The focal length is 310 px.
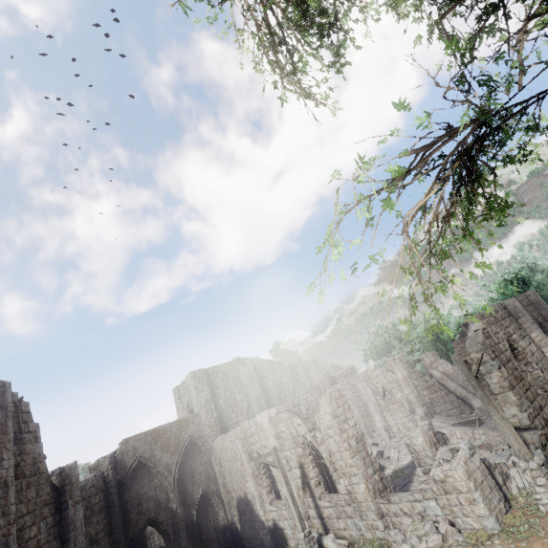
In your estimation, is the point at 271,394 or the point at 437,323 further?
the point at 437,323

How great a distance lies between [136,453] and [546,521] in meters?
22.7

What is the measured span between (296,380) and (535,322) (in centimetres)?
2123

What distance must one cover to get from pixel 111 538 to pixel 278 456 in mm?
12362

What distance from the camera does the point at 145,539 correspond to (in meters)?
19.8

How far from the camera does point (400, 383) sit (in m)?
27.3

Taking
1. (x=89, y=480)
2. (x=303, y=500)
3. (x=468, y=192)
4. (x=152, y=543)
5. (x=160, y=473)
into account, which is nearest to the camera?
(x=468, y=192)

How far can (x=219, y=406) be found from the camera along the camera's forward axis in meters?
27.9

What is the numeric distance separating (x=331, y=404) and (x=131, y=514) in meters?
16.3

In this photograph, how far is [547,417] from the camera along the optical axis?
15423mm

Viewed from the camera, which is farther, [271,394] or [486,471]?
[271,394]

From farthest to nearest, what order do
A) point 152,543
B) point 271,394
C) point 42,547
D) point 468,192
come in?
point 152,543, point 271,394, point 42,547, point 468,192

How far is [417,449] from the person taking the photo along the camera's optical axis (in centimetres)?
1686

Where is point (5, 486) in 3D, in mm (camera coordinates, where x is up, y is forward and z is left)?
(-8462, 12384, 10752)

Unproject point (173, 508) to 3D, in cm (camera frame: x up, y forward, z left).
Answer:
(-1635, 2196, 705)

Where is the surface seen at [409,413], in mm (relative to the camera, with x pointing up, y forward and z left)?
(-12109, 27390, -11791)

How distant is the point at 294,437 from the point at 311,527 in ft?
14.1

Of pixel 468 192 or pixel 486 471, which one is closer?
pixel 468 192

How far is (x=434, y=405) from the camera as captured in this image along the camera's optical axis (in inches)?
1010

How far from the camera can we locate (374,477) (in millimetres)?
13981

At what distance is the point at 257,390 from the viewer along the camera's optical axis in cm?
3011

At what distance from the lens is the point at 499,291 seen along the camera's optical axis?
30.8 metres

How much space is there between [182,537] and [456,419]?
20.5m
